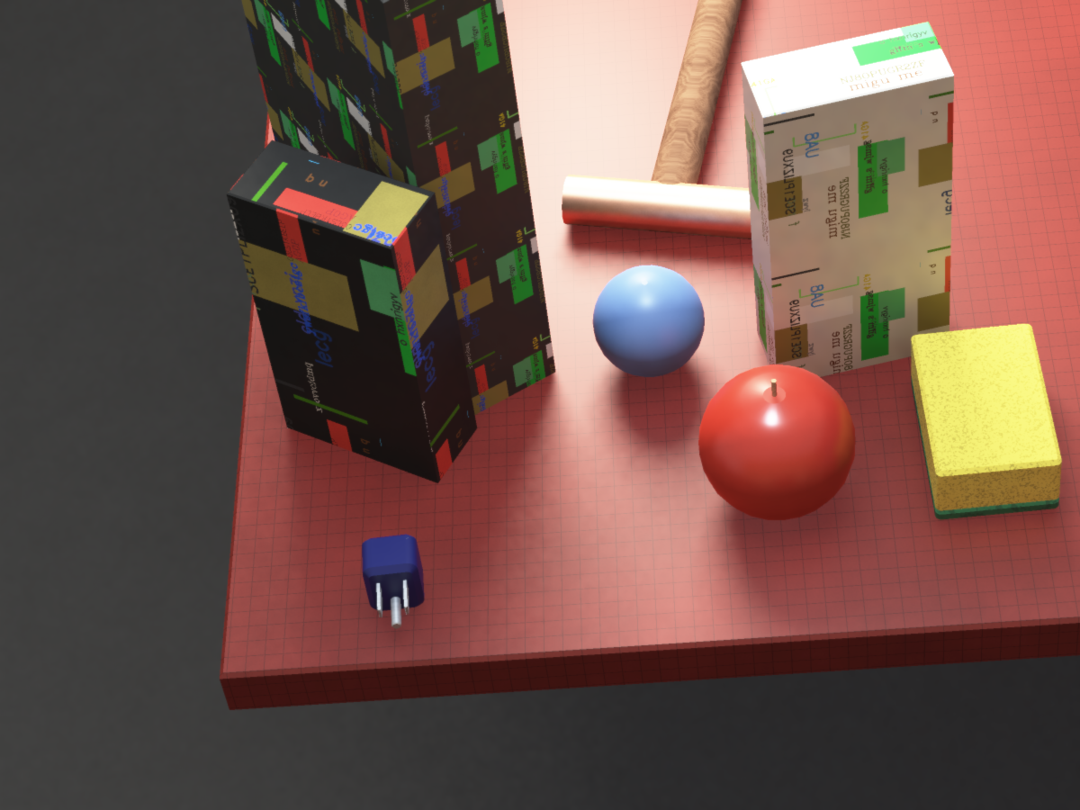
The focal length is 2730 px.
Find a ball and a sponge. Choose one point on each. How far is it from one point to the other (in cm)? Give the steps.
Ball: pixel (648, 320), depth ≈ 135.7 cm
Sponge: pixel (985, 422), depth ≈ 131.0 cm
Gap across the image ≈ 16.7 cm
Depth gap = 135.7 − 131.0 = 4.7 cm
Distance = √(gap across the image² + depth gap²) = √(16.7² + 4.7²) = 17.3 cm
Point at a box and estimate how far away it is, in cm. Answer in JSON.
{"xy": [355, 308], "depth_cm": 128.8}
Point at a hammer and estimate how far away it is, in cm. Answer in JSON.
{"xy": [677, 153], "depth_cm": 146.8}
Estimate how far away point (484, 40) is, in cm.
122.9
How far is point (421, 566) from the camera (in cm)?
131.8
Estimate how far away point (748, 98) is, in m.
1.27
